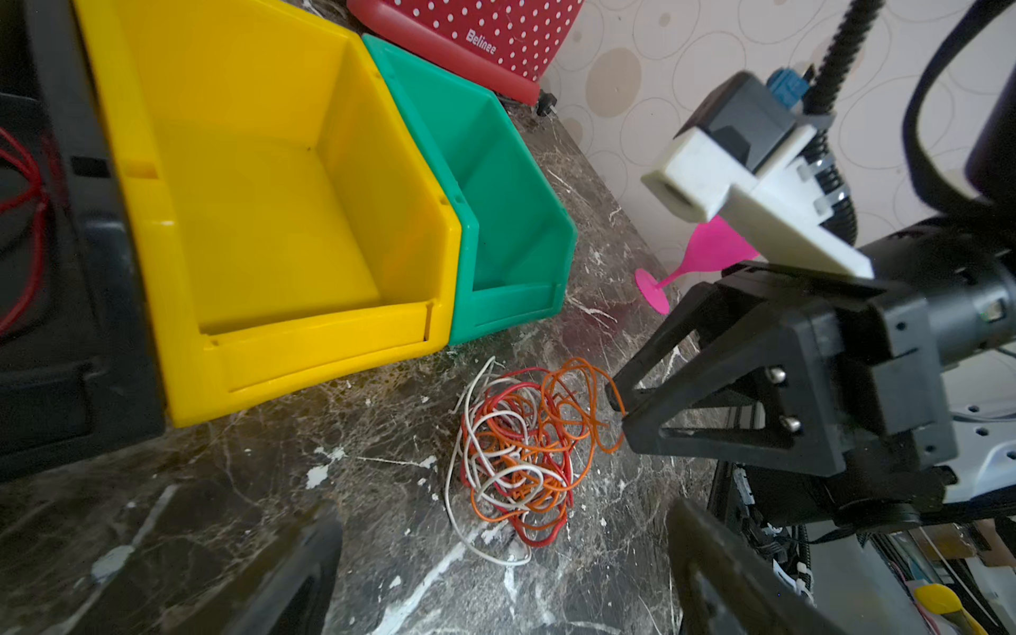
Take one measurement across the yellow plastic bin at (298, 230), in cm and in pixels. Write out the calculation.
True size ≈ 12.4 cm
Edges: (128, 213), (415, 146)
Size in pixels = √((415 - 128)² + (213 - 146)²) = 295 px
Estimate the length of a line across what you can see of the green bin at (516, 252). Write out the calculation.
True size ≈ 18.2 cm
Edges: (452, 74), (523, 322)
Size in pixels = √((523 - 452)² + (322 - 74)²) = 258 px
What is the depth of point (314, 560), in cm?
8.3
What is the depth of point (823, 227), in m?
0.139
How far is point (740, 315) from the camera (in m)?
0.177
